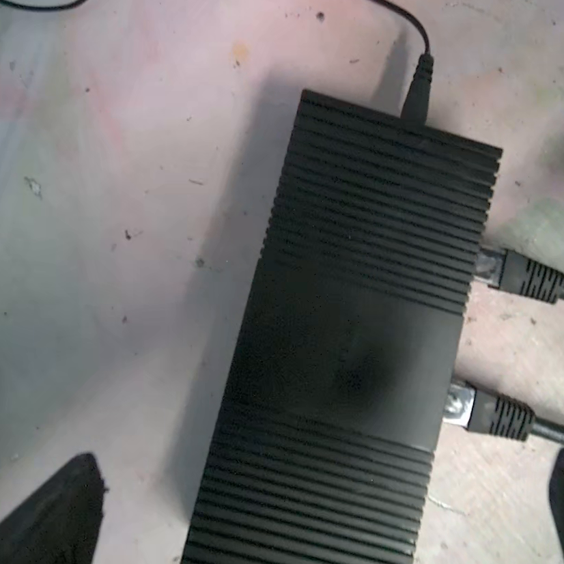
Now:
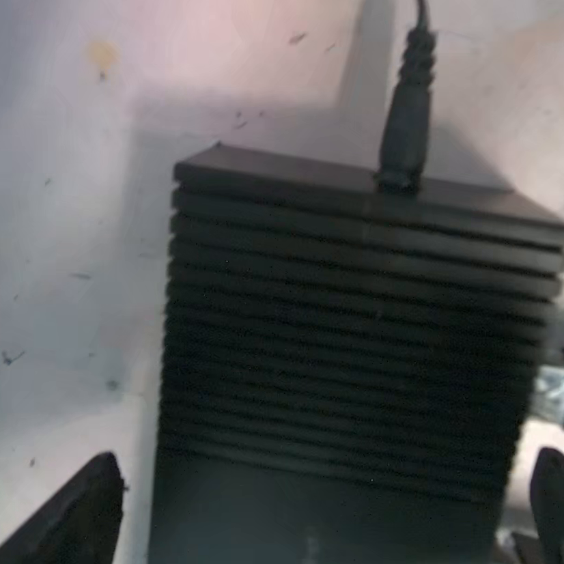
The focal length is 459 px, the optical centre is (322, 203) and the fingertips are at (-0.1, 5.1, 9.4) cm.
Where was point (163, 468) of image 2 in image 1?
[259, 276]
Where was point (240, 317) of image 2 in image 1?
[323, 176]
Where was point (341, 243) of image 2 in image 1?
[381, 140]
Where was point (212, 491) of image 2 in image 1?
[289, 289]
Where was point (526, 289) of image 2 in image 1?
[478, 178]
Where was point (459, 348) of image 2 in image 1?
[441, 209]
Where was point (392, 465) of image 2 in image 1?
[398, 280]
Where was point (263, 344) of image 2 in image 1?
[333, 194]
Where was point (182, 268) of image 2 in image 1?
[296, 143]
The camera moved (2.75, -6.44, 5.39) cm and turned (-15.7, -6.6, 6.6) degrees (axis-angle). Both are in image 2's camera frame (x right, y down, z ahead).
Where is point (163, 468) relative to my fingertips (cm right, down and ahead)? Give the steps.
Same point in image 1: (259, 276)
Lens distortion: small
Corrected for the turn = (259, 276) rotated by (15.7, 6.6, -6.6) degrees = (314, 153)
Shift in y = 153 - 468 = -315 px
Pixels from centre = 153 - 203 = -50 px
Depth = (focal length · move down - pixels from centre · move ahead) / shift = (459 · (-6.44) - (-50) · 5.39) / (-315) = (-2955.96 - (-269.5)) / (-315) = -2686.46 / (-315) = 8.5 cm
Right of the camera ≈ -2.9 cm
Down from the camera ≈ 4.6 cm
Offset = (right, down, depth) - fingertips = (-2.9, 4.6, 8.5) - (-0.1, 5.1, 9.4) = (-2.8, -0.5, -0.9) cm
Between the fingers? maybe
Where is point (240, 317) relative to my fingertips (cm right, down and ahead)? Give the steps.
Same point in image 1: (323, 176)
Lens distortion: small
Corrected for the turn = (323, 176) rotated by (15.7, 6.6, -6.6) degrees = (367, 41)
Shift in y = 41 - 317 = -276 px
Pixels from centre = 41 - 203 = -162 px
Depth = (focal length · move down - pixels from centre · move ahead) / shift = (459 · (-6.44) - (-162) · 5.39) / (-276) = (-2955.96 - (-873.18)) / (-276) = -2082.78 / (-276) = 7.5 cm
Right of the camera ≈ -1.4 cm
Down from the camera ≈ 1.7 cm
Offset = (right, down, depth) - fingertips = (-1.4, 1.7, 7.5) - (-0.1, 5.1, 9.4) = (-1.3, -3.4, -1.9) cm
Between the fingers? no
